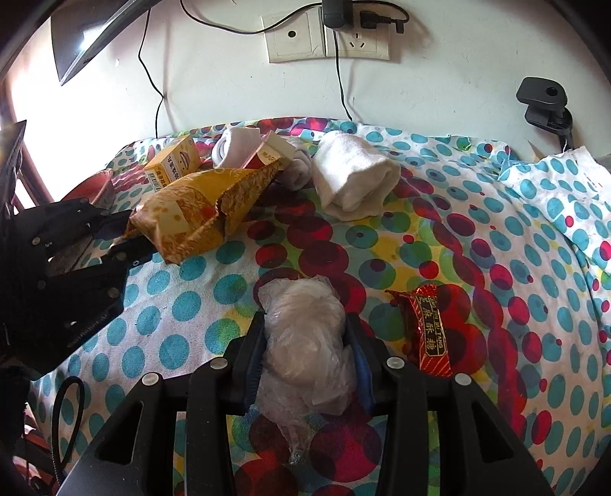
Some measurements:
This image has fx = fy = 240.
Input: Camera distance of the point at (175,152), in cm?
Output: It's about 23.0 cm away.
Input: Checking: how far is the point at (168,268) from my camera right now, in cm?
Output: The point at (168,268) sits about 17.4 cm away.
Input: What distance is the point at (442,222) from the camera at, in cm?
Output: It's about 17.2 cm away.
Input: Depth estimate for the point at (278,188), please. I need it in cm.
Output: Roughly 22.5 cm.
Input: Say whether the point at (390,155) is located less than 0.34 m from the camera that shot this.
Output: Yes
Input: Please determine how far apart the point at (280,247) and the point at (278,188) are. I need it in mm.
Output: About 81 mm apart.
